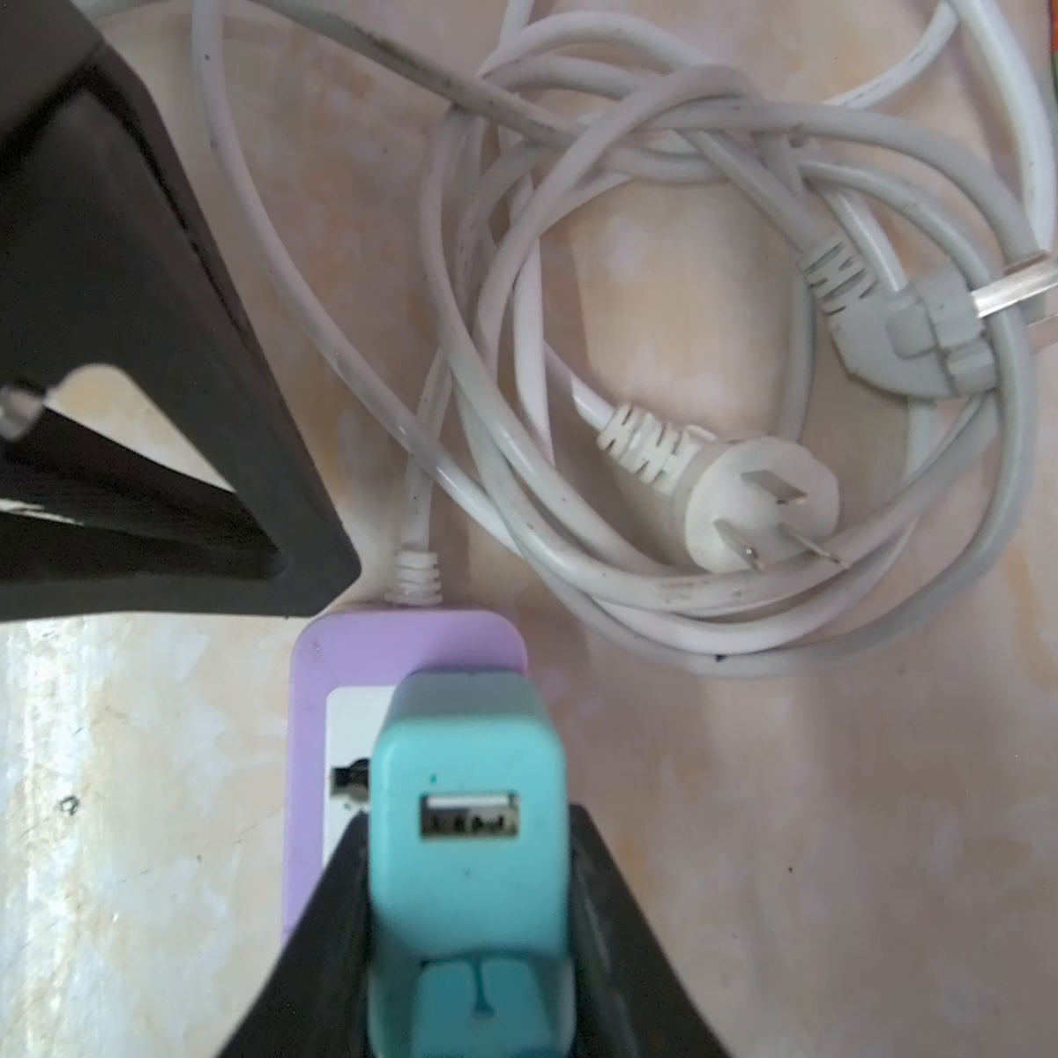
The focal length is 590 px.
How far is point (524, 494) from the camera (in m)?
0.126
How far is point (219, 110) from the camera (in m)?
0.142
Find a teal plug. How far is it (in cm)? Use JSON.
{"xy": [468, 826], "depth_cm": 7.5}
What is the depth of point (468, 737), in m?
0.076
